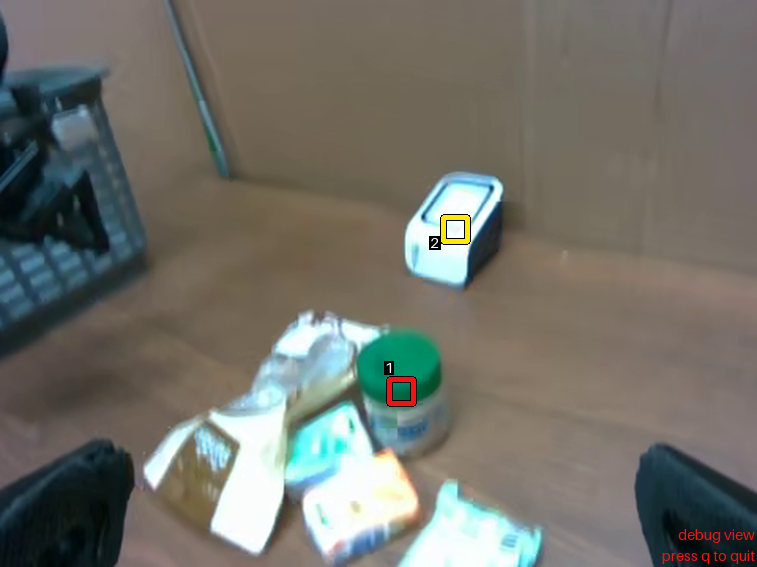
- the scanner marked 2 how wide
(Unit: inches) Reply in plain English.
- Maybe 4.4 inches.
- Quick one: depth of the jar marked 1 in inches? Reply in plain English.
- 14.9 inches or so.
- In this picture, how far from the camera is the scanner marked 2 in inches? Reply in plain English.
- Roughly 23.5 inches from the viewpoint.
